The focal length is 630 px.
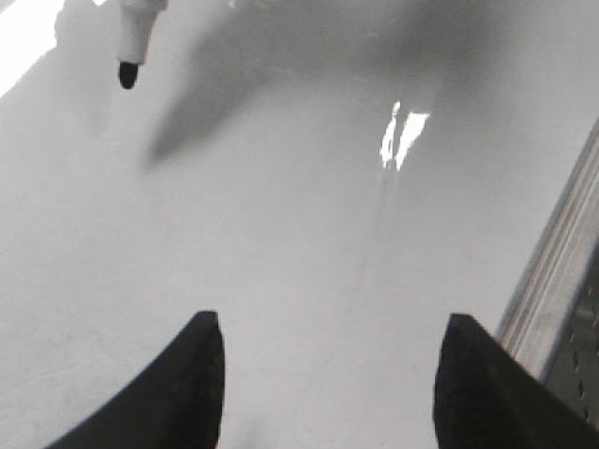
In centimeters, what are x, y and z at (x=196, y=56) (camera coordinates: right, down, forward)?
(-3.6, -5.8, 21.9)

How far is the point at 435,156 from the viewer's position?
223mm

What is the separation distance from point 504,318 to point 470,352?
0.12 meters

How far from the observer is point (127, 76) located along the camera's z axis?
19.9cm

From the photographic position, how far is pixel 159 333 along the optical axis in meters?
0.18

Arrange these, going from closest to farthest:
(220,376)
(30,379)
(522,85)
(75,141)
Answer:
1. (220,376)
2. (30,379)
3. (75,141)
4. (522,85)

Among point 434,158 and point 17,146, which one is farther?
point 434,158

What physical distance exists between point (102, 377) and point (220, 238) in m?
0.05

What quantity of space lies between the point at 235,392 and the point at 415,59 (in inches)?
5.45

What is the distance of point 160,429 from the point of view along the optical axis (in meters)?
0.08

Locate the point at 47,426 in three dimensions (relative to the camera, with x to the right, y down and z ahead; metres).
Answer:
(-0.063, 0.050, 0.169)

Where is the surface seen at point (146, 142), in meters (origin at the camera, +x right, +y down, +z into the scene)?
(-0.048, -0.026, 0.203)

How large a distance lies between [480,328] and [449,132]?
13.5 cm

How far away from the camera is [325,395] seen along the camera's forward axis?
0.19 m

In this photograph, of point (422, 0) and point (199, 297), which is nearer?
point (199, 297)

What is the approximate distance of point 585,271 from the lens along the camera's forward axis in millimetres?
216

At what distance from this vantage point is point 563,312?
20.8 centimetres

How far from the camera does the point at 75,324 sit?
7.07 inches

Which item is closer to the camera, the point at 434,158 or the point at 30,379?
the point at 30,379

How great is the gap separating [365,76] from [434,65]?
2.9 centimetres

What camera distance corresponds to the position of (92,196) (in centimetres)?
19.3

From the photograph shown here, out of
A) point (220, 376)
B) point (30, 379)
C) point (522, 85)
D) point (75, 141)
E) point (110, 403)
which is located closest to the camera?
point (110, 403)

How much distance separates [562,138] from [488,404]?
0.18 metres
